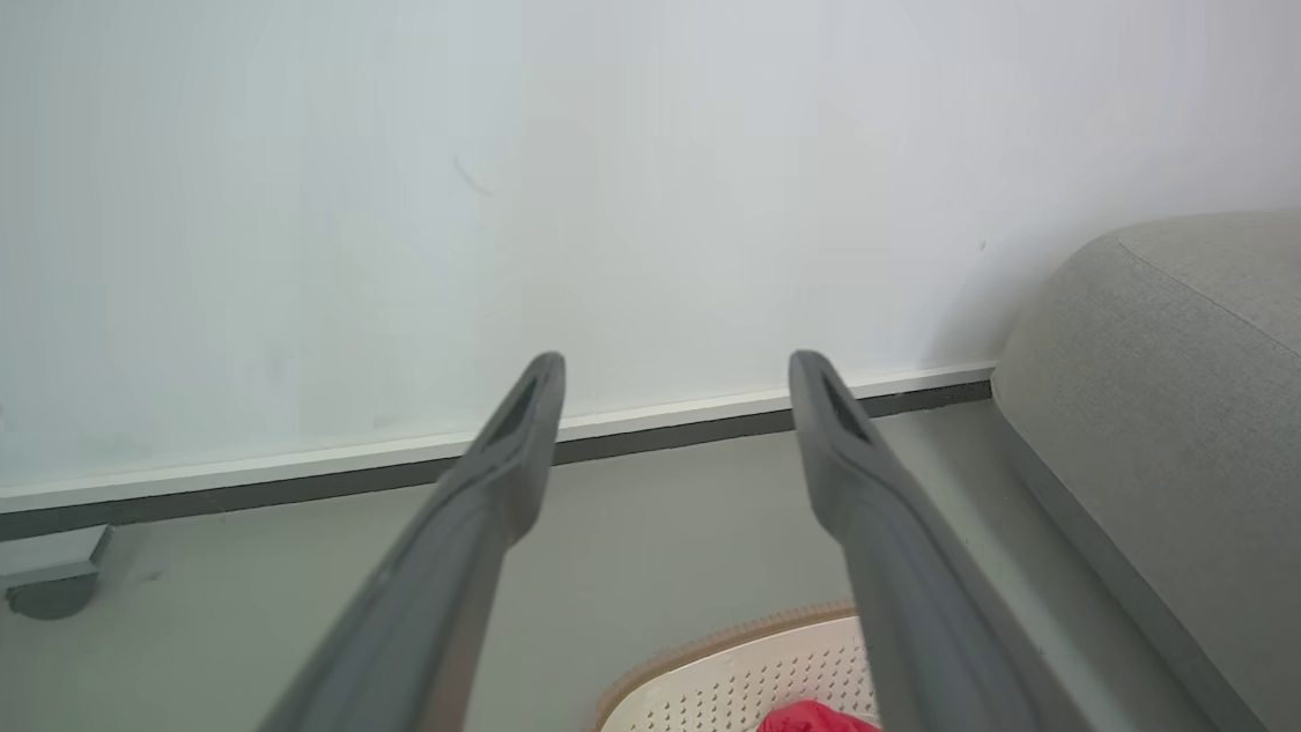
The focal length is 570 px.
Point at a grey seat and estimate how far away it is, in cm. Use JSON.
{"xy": [1202, 378], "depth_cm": 41.9}
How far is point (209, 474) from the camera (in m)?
0.544
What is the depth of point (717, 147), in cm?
49.2
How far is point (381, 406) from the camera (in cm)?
56.3
